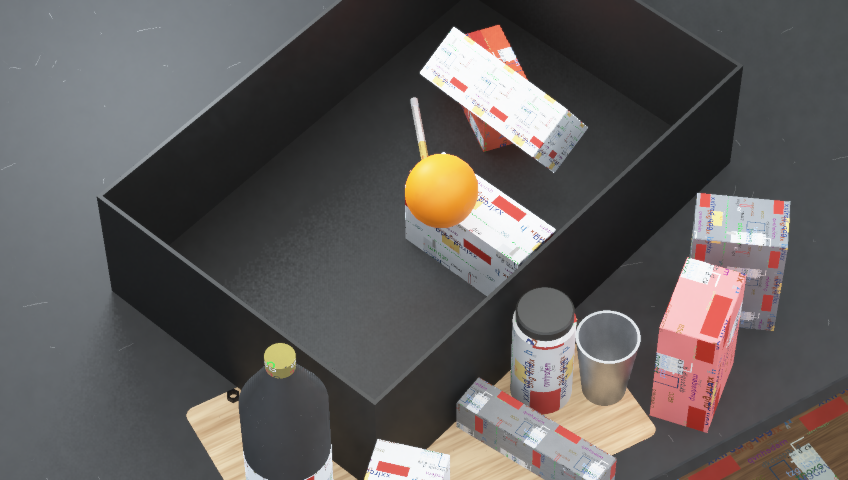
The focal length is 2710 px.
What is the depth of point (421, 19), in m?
3.216
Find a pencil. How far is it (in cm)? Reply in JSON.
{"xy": [419, 128], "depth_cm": 313.6}
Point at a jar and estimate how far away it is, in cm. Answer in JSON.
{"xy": [543, 349], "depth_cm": 280.6}
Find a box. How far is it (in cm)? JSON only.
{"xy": [504, 99], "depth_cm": 296.4}
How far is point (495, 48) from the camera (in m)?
3.127
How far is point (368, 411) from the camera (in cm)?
273.3
